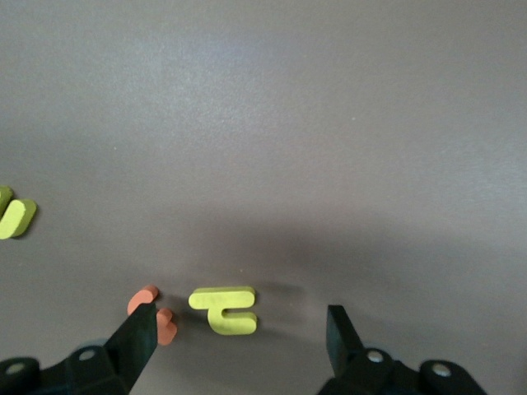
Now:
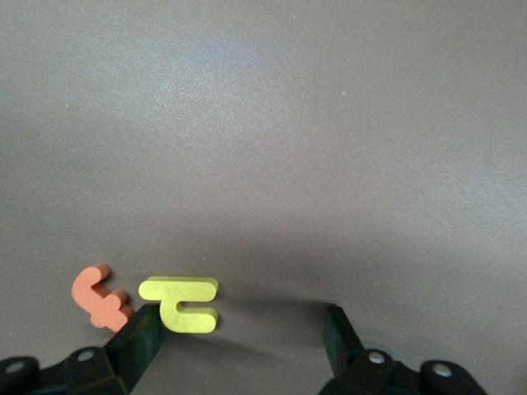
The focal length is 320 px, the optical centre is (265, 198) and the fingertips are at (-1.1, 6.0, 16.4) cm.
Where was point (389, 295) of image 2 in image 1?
[402, 288]
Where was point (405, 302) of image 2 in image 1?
[417, 294]
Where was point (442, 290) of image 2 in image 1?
[450, 282]
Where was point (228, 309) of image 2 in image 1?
[265, 312]
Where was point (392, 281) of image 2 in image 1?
[403, 275]
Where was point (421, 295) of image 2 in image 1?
[431, 288]
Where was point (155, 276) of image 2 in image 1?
[201, 289]
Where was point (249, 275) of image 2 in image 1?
[281, 280]
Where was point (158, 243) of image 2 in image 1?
[197, 257]
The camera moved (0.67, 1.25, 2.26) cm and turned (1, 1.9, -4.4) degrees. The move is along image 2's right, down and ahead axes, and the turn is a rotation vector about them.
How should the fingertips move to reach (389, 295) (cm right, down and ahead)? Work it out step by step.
Same point in image 1: (402, 288)
Lens distortion: small
With the camera's turn undone = (402, 288) rotated by (-1, -1.9, 4.4) degrees = (383, 303)
Disparity in y = 303 - 295 = 8 px, too small to triangulate
Estimated depth ≈ 14.7 cm
Right of the camera = (x - centre x) * depth / focal length = (389 - 265) * 14.7 / 320 = 5.7 cm
Down from the camera = (y - centre y) * depth / focal length = (295 - 198) * 14.7 / 320 = 4.5 cm
Offset = (right, down, depth) - fingertips = (5.7, 4.5, 14.7) - (-1.1, 6.0, 16.4) = (6.8, -1.5, -1.7) cm
If I closed now, would that point be between the fingertips? no
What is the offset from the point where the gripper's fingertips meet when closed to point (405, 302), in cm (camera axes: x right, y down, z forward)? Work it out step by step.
Same point in image 1: (417, 294)
Lens distortion: small
With the camera's turn undone = (417, 294) rotated by (-1, -1.9, 4.4) degrees = (397, 310)
Disparity in x = 397 - 405 = -8 px, too small to triangulate
Estimated depth ≈ 14.7 cm
Right of the camera = (x - centre x) * depth / focal length = (405 - 265) * 14.7 / 320 = 6.4 cm
Down from the camera = (y - centre y) * depth / focal length = (302 - 198) * 14.7 / 320 = 4.8 cm
Offset = (right, down, depth) - fingertips = (6.4, 4.8, 14.7) - (-1.1, 6.0, 16.4) = (7.5, -1.2, -1.7) cm
If I closed now, would that point be between the fingertips? no
